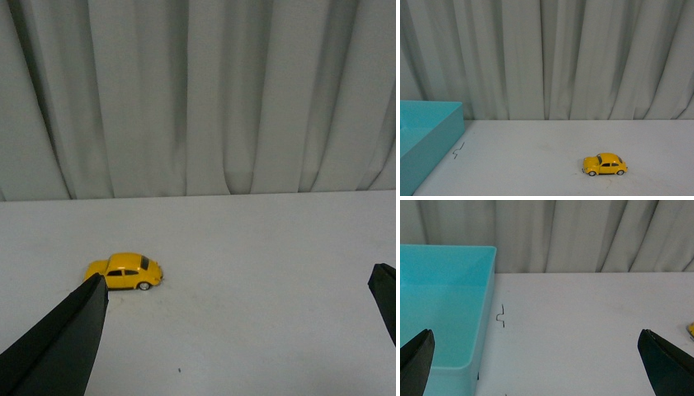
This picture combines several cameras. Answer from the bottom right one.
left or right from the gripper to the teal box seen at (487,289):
Left.
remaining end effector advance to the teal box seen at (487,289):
267 mm.
